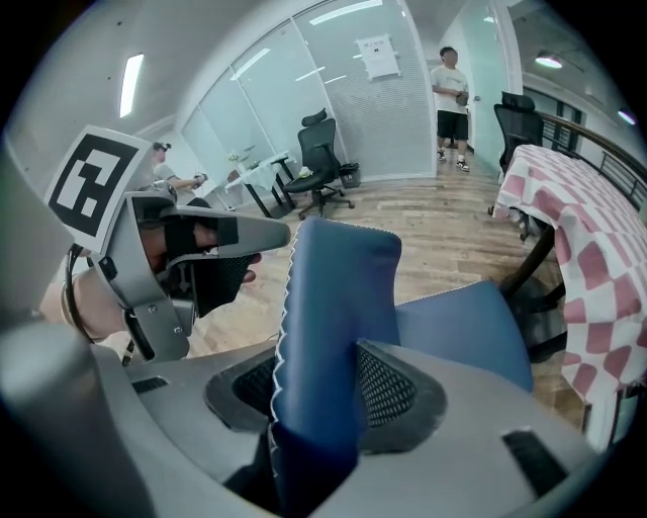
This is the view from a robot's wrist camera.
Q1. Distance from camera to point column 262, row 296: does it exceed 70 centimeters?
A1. Yep

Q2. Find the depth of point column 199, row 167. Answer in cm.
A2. 262.8 centimeters

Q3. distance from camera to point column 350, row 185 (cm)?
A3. 195.8 centimeters

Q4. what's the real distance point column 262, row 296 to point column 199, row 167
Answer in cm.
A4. 373.7 centimeters

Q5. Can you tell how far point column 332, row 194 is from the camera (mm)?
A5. 1830 millimeters

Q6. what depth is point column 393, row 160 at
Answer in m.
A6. 1.606 meters

